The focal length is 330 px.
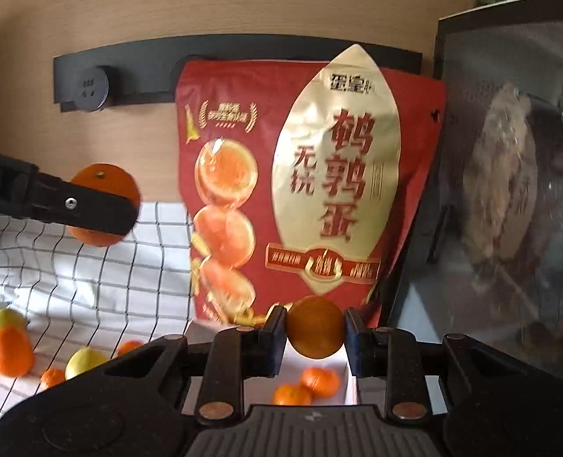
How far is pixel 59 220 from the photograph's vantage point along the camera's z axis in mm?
168

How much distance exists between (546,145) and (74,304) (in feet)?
1.887

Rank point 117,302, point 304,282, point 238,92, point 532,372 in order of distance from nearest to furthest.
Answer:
point 532,372 → point 238,92 → point 304,282 → point 117,302

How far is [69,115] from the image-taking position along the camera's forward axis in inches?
15.25

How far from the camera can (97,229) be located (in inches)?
7.35

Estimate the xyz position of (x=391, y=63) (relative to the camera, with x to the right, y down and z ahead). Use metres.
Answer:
(0.121, -0.189, 0.325)

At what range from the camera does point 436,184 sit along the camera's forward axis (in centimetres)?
32.6

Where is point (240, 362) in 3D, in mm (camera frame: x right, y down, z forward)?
(-11, 33, 77)

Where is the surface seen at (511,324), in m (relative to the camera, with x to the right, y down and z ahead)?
(0.179, 0.076, 0.203)

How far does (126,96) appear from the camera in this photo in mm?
372

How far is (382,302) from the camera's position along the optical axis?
35.3cm

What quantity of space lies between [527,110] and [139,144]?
435mm

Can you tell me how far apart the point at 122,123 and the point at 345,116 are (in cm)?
30.3

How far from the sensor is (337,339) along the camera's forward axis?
0.396ft

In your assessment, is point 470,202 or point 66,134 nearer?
point 470,202

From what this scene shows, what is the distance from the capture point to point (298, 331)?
0.400ft

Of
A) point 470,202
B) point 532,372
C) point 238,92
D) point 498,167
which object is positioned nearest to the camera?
point 532,372

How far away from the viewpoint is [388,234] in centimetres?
30.7

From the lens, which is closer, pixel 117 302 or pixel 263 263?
pixel 263 263

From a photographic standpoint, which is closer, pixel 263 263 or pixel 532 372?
pixel 532 372

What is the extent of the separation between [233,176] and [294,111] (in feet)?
0.286

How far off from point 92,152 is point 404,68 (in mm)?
431

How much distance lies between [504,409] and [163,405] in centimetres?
6.8
